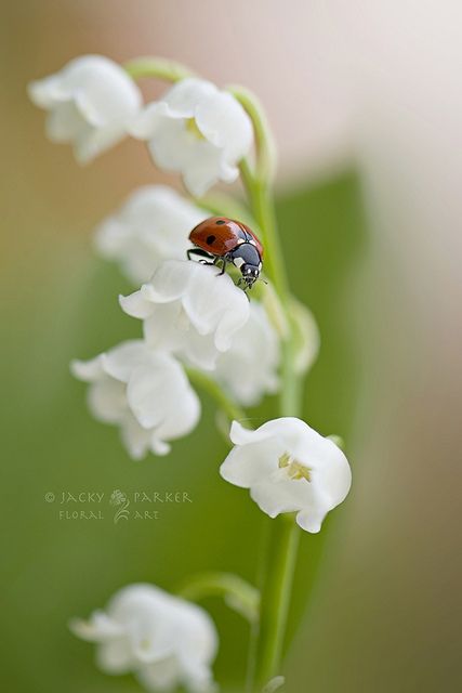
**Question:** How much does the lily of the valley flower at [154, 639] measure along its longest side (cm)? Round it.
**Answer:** Probably 1 centimetre.

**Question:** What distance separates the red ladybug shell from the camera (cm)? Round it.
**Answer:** Estimated at 9 centimetres.

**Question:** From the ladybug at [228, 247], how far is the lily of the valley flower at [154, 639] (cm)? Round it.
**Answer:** It's about 4 centimetres.

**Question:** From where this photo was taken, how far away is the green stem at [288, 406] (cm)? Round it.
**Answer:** It's 10 centimetres away.

